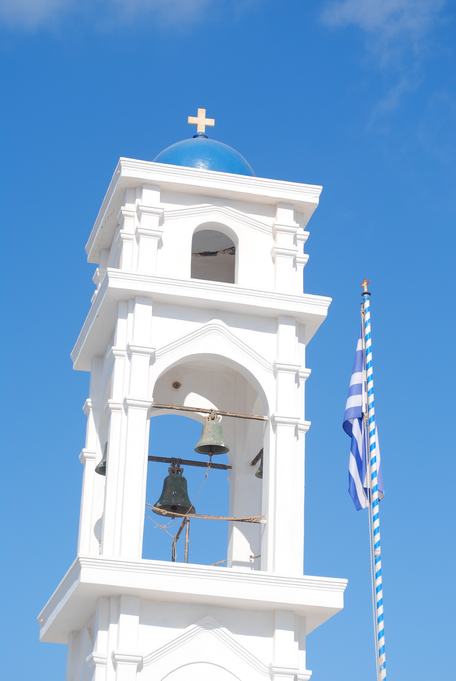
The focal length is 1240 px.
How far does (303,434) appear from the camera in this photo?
16.9 m

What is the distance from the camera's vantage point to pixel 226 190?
1800 centimetres

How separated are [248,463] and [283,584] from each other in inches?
126

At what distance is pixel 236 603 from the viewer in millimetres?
15555

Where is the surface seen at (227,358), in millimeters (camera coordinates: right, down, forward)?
(-9, 242, 17078)

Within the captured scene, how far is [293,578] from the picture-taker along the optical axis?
15.5 meters

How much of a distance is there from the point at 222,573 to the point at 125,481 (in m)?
1.71

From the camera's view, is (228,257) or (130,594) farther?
(228,257)

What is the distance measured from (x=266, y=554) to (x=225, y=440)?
2.02 metres

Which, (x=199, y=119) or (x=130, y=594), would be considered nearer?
(x=130, y=594)

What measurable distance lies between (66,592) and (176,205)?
228 inches

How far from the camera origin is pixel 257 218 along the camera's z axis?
59.7 ft

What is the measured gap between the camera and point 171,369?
62.2 ft

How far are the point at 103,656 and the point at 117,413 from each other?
3.16 meters

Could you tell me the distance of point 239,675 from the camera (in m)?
15.3

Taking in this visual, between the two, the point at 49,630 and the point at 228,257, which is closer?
the point at 49,630

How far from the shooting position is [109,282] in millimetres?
16734

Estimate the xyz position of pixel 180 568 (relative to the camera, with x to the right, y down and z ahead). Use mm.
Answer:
(-583, 2805, 15258)

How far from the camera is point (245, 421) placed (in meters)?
18.7

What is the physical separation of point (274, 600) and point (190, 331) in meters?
3.90

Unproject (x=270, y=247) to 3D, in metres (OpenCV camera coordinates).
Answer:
(0.62, -1.37, 18.12)
